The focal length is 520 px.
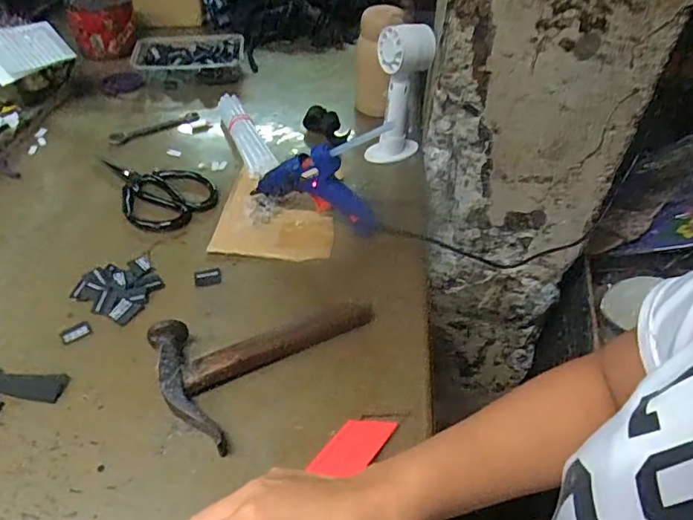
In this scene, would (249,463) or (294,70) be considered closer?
(249,463)

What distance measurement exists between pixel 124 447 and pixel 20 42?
588 millimetres

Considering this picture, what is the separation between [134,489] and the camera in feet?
1.211

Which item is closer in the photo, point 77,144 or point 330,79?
point 77,144

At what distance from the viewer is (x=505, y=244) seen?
0.673 m

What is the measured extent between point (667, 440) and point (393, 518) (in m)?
0.156

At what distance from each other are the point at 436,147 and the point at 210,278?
33.5 centimetres

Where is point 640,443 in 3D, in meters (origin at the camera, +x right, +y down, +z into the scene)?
(0.137, 0.086, 0.244)

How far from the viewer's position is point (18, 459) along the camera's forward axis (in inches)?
15.08

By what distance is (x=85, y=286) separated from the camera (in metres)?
0.505

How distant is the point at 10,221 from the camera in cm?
58.4

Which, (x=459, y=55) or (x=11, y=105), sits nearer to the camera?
(x=459, y=55)

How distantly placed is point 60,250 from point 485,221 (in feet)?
1.592

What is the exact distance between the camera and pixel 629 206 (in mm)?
795

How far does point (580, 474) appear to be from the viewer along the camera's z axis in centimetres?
26.6

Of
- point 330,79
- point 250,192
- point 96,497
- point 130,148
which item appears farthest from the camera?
point 330,79

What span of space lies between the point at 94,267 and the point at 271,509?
1.102 ft

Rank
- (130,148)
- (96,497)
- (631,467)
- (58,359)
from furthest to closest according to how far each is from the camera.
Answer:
1. (130,148)
2. (58,359)
3. (96,497)
4. (631,467)

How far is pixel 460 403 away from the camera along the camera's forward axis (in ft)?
2.994

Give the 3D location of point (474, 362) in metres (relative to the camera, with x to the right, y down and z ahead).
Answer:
(0.210, 0.169, 0.854)

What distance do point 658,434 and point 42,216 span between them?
615mm

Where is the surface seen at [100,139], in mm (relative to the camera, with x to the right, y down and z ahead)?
(-333, -163, 706)

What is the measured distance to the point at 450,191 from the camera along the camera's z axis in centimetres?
68.4
